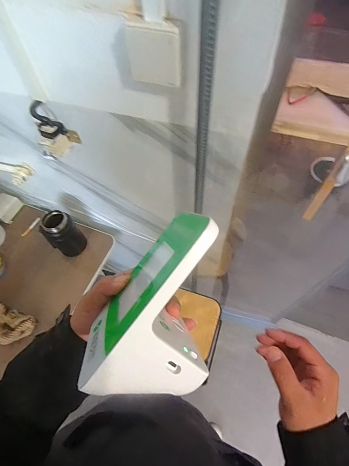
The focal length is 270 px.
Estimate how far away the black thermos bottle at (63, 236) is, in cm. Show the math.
Edges: (46, 213), (80, 254)
Physical span ≈ 18.4 cm
Apparent span = √((80 − 46)² + (254 − 213)²) = 53 px
Distance = focal length × physical span ÷ apparent span = 270 × 18.4 ÷ 53 = 93.7 cm
